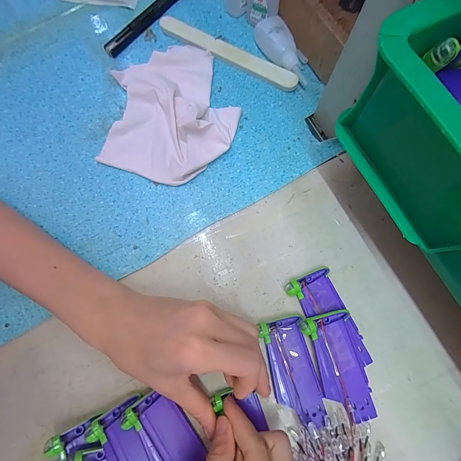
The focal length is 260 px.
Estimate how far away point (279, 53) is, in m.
0.276
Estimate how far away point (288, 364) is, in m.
0.216
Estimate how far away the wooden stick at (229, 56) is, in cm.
29.4
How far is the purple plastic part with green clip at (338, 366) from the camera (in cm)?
21.9
